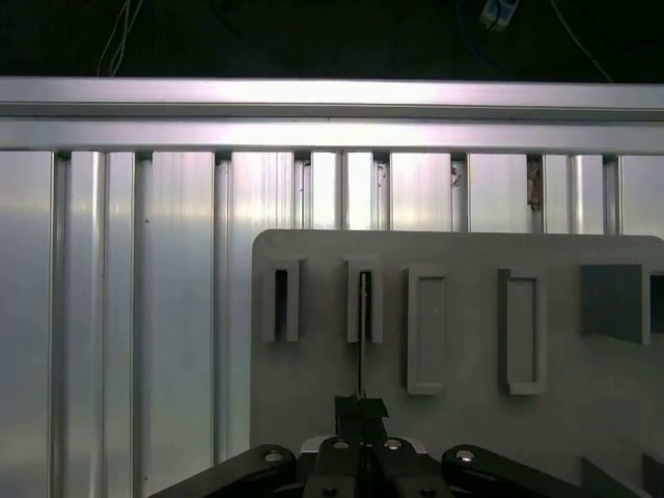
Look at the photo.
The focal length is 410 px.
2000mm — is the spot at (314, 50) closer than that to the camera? Yes.
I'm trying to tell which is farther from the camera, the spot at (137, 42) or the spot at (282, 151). spot at (137, 42)
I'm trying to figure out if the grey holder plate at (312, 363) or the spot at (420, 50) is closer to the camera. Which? grey holder plate at (312, 363)
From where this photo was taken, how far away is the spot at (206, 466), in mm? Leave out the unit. 202
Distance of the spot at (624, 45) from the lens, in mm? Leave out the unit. 1073
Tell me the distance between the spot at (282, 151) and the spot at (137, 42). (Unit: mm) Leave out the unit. 1068
